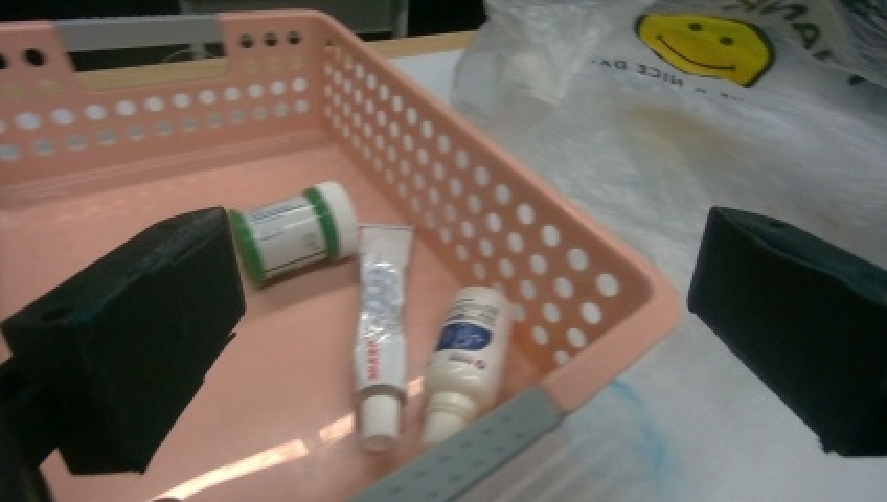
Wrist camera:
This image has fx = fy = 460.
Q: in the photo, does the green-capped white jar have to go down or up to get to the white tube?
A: down
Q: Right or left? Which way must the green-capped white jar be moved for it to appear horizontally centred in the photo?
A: right
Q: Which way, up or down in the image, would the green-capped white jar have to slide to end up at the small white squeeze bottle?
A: down
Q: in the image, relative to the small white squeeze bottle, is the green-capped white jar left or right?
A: left
